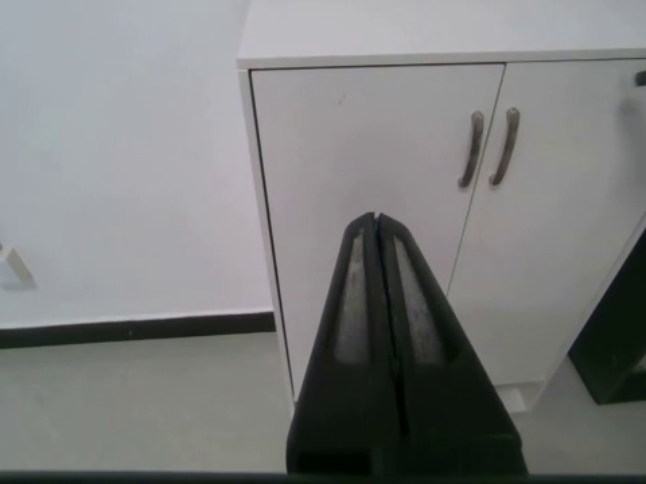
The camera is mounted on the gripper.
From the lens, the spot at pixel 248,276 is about 1.10 meters away.
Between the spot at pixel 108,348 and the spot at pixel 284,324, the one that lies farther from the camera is the spot at pixel 108,348.
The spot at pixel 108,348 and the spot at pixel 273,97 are 1.01 meters apart.
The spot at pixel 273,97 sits 0.48 meters from the camera.
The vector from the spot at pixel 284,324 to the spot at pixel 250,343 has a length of 0.51 meters.
